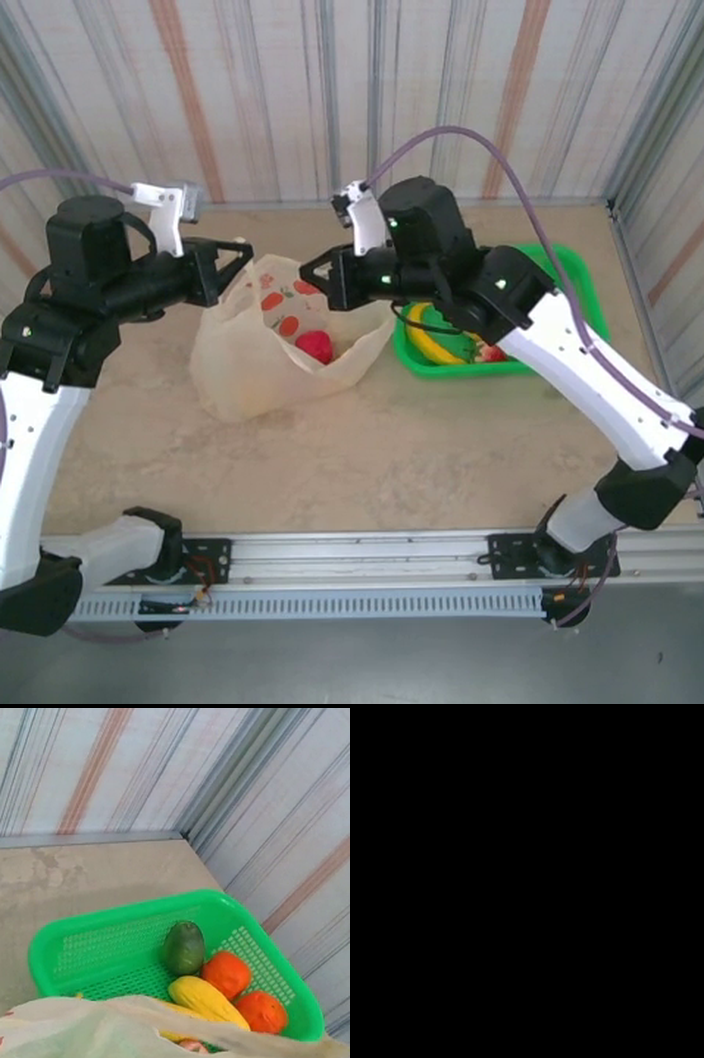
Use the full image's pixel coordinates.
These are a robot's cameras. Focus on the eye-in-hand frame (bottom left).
Input: With the gripper opened to 3.5 centimetres, will the dark green avocado at pixel (183, 948) fit between the fingers?
Output: No.
